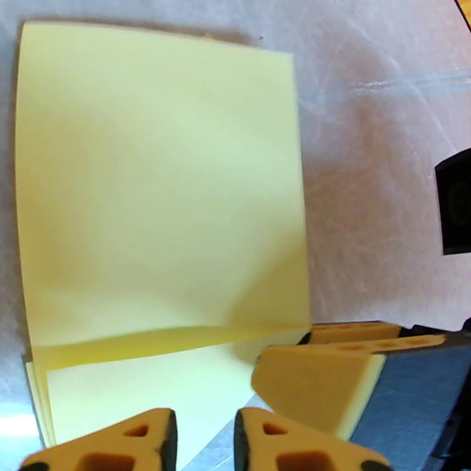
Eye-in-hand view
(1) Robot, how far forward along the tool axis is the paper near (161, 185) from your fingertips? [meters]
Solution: 0.059 meters ahead.
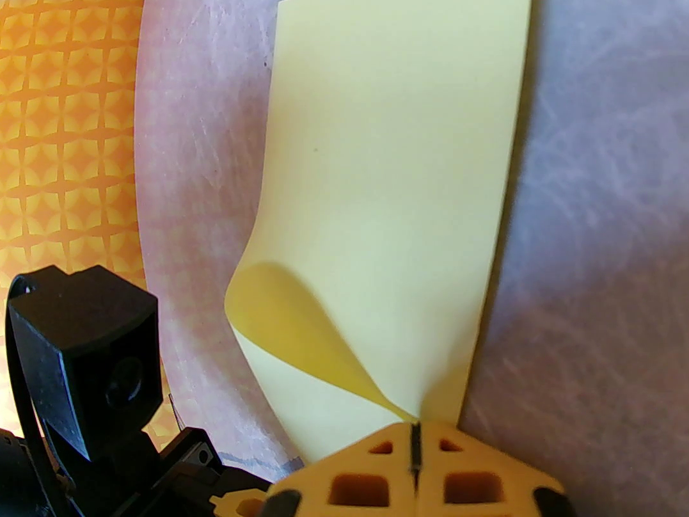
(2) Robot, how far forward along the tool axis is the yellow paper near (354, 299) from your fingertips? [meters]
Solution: 0.024 meters ahead.
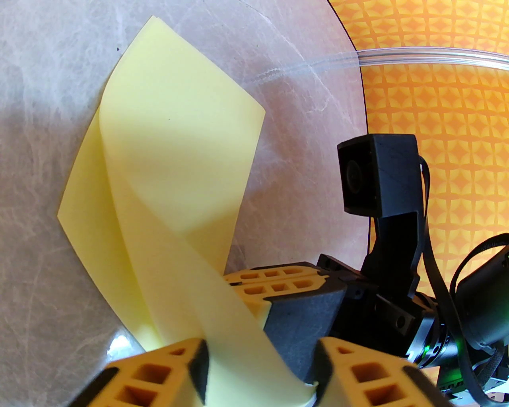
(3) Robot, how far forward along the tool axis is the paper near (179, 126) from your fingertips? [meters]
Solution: 0.064 meters ahead.
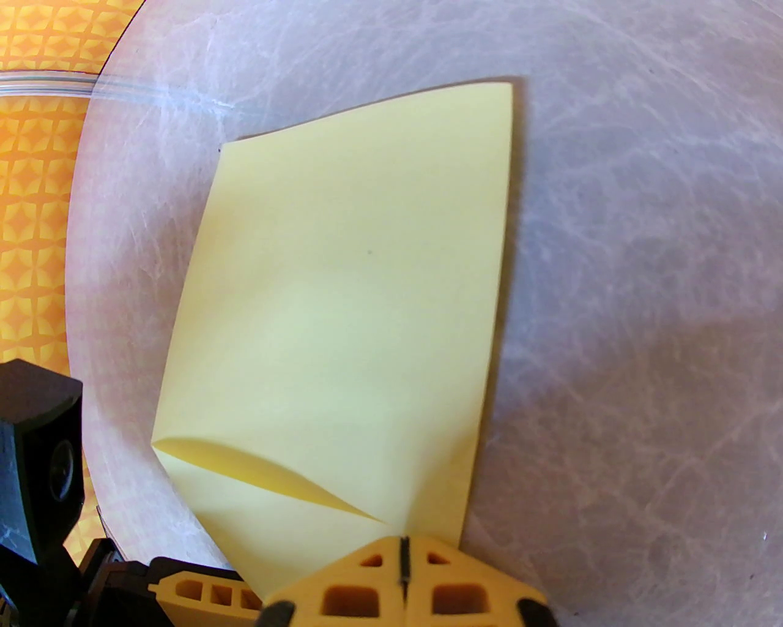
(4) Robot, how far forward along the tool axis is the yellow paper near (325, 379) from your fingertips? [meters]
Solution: 0.023 meters ahead.
